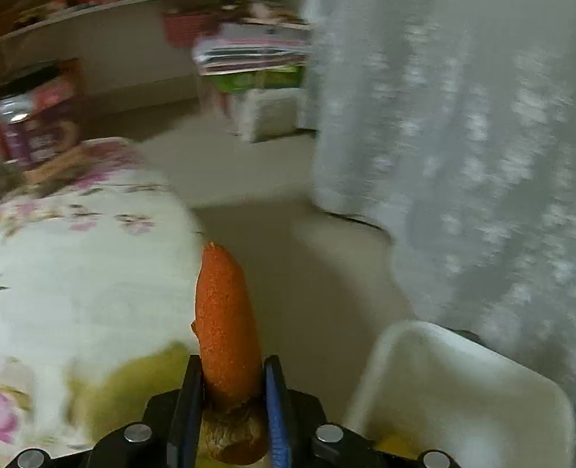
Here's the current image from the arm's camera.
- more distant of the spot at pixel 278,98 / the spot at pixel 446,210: spot at pixel 278,98
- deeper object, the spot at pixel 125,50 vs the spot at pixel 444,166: spot at pixel 125,50
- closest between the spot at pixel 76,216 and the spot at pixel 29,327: spot at pixel 29,327
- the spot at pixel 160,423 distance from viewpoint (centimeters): 7.3
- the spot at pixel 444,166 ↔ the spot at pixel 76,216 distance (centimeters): 47.8
